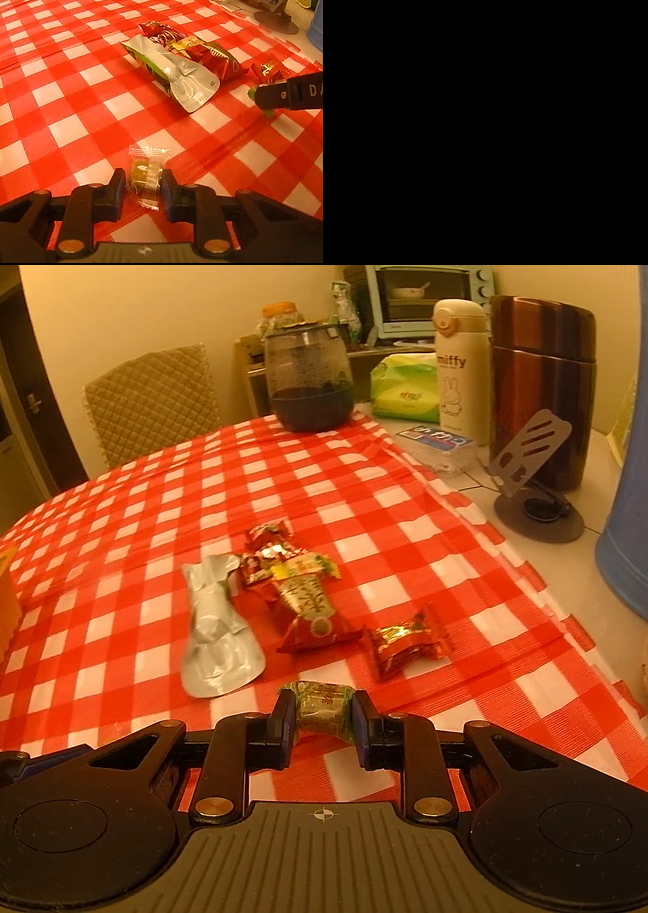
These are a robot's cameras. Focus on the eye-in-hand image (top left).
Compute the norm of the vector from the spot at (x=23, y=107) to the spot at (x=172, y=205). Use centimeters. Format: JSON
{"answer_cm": 18.7}
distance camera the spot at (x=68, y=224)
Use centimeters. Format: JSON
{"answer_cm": 7.1}
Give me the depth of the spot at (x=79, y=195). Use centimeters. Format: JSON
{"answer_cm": 9.4}
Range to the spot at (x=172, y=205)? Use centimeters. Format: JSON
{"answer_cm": 10.2}
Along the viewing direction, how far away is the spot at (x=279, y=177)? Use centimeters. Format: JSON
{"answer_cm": 18.2}
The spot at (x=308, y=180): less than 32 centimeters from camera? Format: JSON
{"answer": true}
